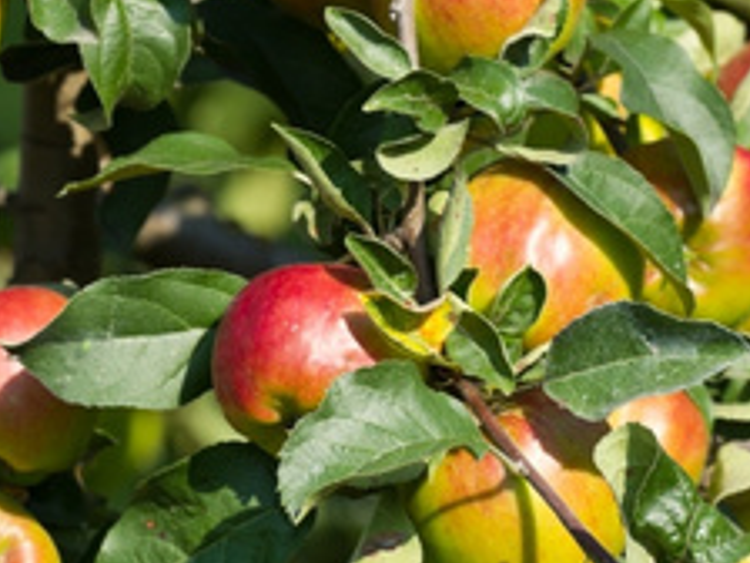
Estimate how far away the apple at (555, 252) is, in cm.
208.6
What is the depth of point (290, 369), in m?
2.05
